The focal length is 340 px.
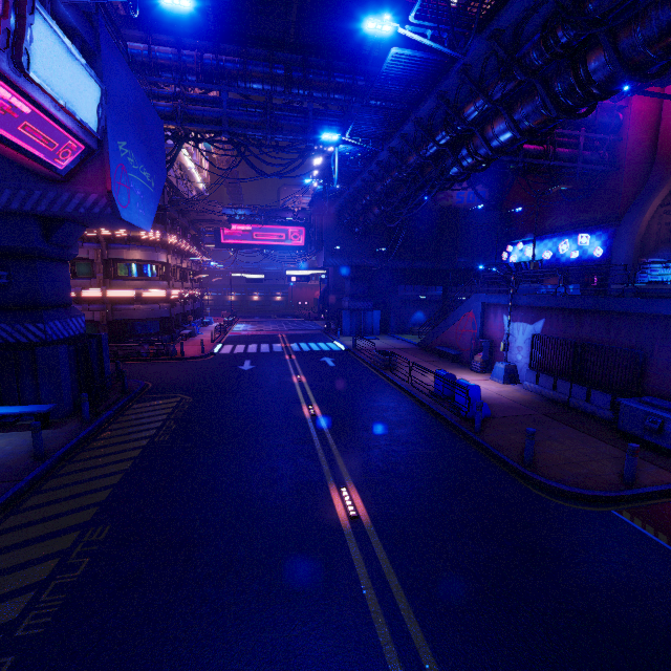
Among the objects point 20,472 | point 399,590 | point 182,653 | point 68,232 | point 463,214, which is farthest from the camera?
point 463,214

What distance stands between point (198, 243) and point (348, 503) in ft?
143

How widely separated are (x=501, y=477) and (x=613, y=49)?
11097 millimetres

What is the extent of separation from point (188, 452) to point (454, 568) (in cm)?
802

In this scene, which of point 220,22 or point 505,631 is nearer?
point 505,631

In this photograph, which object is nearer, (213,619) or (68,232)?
(213,619)

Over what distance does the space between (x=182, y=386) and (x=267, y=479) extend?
1044 centimetres

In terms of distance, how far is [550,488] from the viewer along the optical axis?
854cm

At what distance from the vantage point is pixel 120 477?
902 centimetres

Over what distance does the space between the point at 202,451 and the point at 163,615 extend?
5515mm

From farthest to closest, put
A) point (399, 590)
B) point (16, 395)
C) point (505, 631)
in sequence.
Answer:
1. point (16, 395)
2. point (399, 590)
3. point (505, 631)

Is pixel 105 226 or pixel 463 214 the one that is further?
pixel 463 214

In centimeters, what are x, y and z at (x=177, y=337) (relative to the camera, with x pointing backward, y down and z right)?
(-3250, 15, -1529)

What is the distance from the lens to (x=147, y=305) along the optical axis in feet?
90.8

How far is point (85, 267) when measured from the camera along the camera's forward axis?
85.4 ft

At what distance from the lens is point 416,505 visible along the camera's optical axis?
26.1ft

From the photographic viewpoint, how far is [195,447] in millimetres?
10773

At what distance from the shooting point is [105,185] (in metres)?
11.5

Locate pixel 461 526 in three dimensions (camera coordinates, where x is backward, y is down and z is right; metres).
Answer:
(-7.27, 4.15, 2.74)

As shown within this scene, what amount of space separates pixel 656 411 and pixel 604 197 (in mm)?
24051

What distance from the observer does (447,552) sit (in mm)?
6566

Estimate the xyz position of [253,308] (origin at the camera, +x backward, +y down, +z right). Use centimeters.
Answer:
(-7088, -565, -1739)

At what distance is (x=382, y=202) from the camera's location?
23.3 metres
